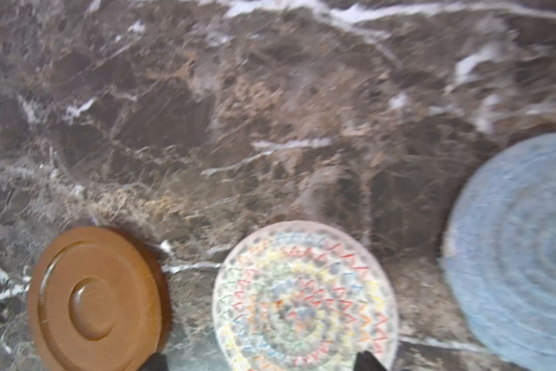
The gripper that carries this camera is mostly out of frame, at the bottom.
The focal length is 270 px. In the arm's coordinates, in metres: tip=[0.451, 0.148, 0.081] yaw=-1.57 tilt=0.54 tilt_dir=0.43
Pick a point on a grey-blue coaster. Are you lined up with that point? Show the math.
Grey-blue coaster: pixel (543, 255)
Where the gripper would land: (282, 308)
Offset right in the image ≈ 0.126 m
Offset up in the image ≈ 0.033 m
Image right, in the arm's axes = (cos(yaw), sin(yaw)) = (cos(-1.57), sin(-1.57)) = (0.001, -1.000)
Image up, in the arm's axes = (-sin(yaw), cos(yaw)) = (1.000, 0.001)
Move = offset right × image right + offset up × image up = 0.126 × (0.001, -1.000) + 0.033 × (1.000, 0.001) = (0.033, -0.126) m
New position = tip + move = (0.451, 0.148) + (0.033, -0.126) = (0.484, 0.022) m
Length of the move = √(0.033² + (-0.126)²) = 0.130 m
Lined up (within 0.02 m)? 0.130 ≥ 0.02, so no
